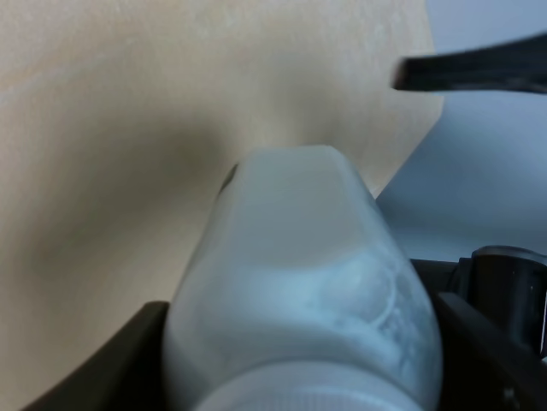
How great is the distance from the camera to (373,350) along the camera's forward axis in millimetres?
93

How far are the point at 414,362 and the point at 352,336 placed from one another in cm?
1.3

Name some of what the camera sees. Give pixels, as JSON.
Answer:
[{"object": "bottle", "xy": [299, 258]}]

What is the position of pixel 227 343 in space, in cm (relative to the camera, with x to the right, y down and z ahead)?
(-0.9, 2.3, 8.9)

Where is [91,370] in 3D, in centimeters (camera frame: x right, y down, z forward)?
(-3.0, 2.6, 8.5)

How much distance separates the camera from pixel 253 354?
0.086 metres

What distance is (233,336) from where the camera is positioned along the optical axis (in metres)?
0.089

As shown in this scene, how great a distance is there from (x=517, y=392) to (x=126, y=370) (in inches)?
2.40

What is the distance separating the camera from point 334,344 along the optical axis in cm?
8.9

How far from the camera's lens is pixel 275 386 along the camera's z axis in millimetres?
81

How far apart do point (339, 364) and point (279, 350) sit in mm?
10

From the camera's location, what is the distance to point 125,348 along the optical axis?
0.297 feet

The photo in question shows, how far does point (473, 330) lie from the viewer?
9.5 cm

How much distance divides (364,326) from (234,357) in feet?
0.078

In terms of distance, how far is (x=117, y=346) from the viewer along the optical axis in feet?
0.300
